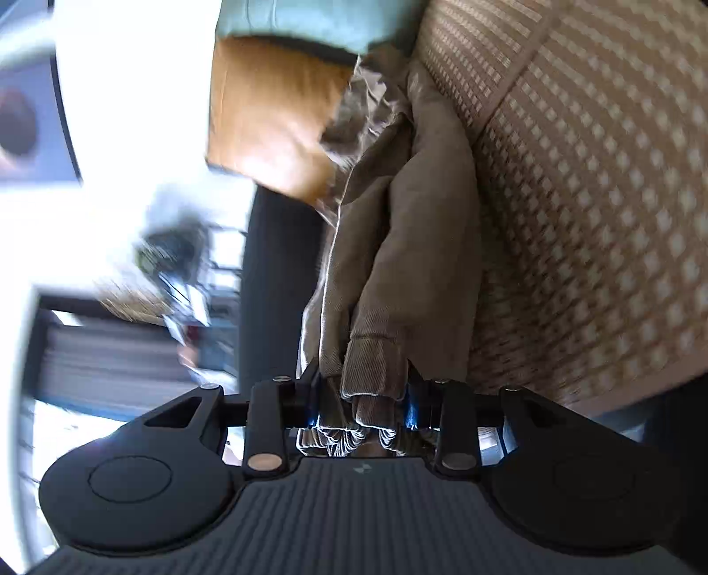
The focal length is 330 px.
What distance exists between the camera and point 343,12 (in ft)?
1.333

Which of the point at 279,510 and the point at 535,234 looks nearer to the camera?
the point at 279,510

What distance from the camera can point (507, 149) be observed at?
221mm

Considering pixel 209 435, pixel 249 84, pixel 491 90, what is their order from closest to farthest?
1. pixel 209 435
2. pixel 491 90
3. pixel 249 84

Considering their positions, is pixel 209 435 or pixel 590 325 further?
pixel 590 325

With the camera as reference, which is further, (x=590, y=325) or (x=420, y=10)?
(x=420, y=10)

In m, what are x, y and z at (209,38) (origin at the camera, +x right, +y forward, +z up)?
(-0.372, 0.576, 0.628)

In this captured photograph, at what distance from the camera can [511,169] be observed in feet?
0.714

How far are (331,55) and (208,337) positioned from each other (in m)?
1.483

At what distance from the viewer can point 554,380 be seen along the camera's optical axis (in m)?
0.168

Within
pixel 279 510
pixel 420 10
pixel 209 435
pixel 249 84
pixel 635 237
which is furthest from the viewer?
pixel 249 84

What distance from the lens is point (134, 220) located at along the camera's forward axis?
1.119 meters

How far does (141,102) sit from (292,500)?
107.8cm

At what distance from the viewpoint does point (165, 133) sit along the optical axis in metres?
0.812

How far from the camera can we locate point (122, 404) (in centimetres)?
159.1

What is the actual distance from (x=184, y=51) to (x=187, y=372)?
1.722 m

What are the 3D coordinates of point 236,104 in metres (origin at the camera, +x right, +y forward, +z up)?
(-0.265, 0.596, 0.404)

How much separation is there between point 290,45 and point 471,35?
15.85 inches

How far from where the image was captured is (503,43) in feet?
0.695

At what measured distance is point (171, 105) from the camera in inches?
28.77

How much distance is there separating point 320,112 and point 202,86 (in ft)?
1.357

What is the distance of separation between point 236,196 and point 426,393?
1.160 m

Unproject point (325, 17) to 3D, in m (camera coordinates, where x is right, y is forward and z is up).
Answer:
(-0.058, 0.419, 0.470)
